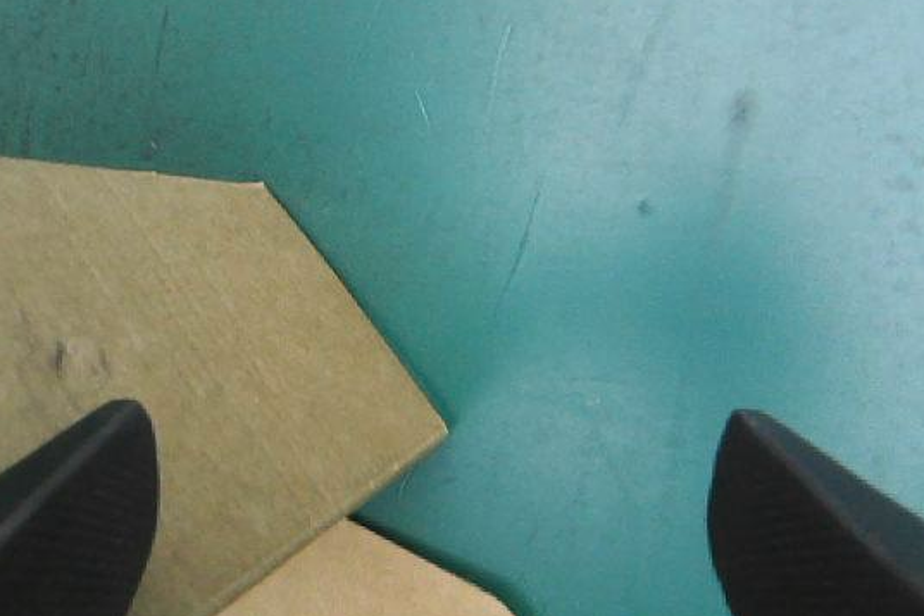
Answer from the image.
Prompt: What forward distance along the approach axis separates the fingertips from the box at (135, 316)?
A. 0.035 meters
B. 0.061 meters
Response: B.

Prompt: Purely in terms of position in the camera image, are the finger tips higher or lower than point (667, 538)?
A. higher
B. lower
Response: A.

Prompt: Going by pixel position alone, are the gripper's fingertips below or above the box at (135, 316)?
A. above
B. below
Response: B.

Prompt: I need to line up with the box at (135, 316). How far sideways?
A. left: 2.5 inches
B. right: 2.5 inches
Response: A.

